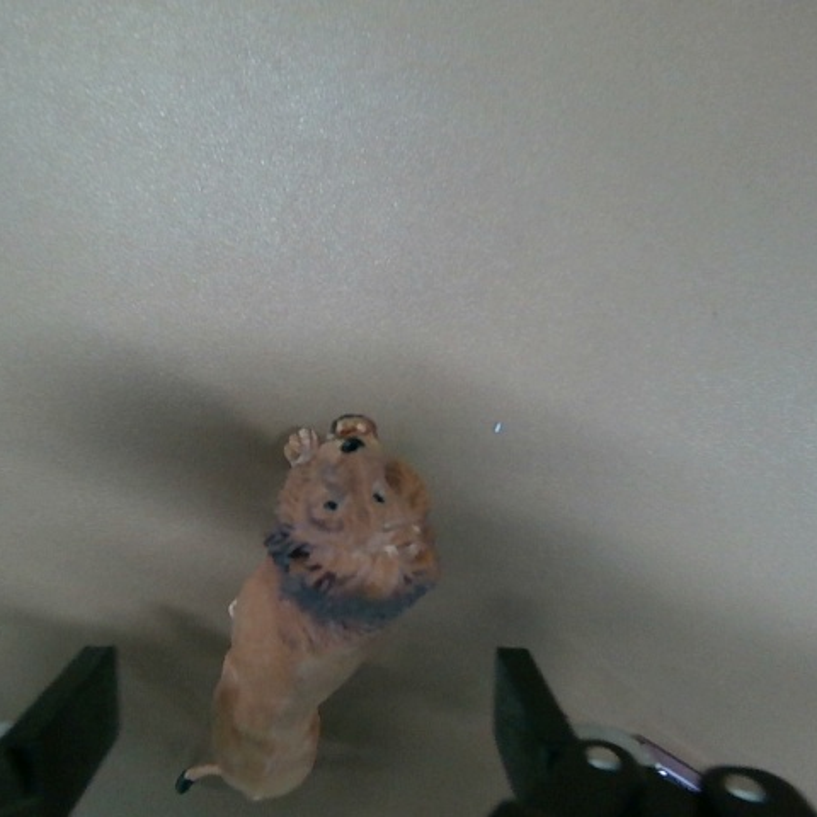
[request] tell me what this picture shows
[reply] a small tan lion figure seen from above on a plain greyish-beige surface, with black gripper fingers on either side of it.
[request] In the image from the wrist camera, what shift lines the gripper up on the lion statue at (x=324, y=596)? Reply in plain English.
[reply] The offset is 6 millimeters to the right and 32 millimeters up.
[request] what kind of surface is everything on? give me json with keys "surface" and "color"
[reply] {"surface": "smooth, plain flat surface", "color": "greyish beige"}
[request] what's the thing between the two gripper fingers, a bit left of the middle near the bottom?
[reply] it's a toy lion figurine with a dark-edged mane.
